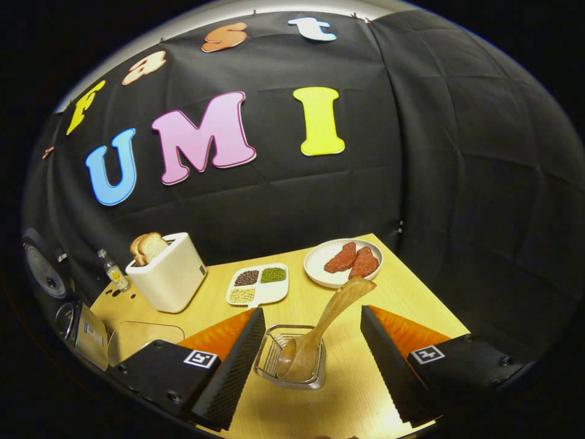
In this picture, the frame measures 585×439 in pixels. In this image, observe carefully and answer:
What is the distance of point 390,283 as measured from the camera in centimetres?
37.8

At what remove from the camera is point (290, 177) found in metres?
0.66

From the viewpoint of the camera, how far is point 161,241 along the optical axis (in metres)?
0.43

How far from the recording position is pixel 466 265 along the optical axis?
0.50m

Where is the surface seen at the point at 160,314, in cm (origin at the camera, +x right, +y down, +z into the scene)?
(-37.6, 28.9, 38.5)

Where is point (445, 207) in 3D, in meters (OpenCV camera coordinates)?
(0.578, -0.057, 0.577)

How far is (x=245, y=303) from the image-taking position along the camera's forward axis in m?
0.40

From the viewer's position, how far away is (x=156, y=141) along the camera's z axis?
52.1cm

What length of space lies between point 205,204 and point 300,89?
584mm

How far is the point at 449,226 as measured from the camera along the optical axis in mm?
571

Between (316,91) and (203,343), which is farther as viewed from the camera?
(316,91)

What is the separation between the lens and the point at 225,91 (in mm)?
518

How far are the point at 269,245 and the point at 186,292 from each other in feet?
1.21

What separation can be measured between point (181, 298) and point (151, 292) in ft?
0.28

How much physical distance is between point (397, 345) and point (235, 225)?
2.159ft

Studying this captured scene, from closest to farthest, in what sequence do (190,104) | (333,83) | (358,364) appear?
(358,364)
(190,104)
(333,83)

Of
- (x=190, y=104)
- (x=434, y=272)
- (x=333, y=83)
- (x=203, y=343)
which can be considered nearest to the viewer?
(x=203, y=343)

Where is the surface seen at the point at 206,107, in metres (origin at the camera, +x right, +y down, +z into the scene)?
(-0.311, -0.444, 0.524)

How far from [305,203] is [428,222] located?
519 millimetres

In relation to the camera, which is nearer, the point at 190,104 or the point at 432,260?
the point at 190,104

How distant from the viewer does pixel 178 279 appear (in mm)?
415

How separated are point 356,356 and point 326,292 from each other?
189 millimetres

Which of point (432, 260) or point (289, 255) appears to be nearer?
point (289, 255)
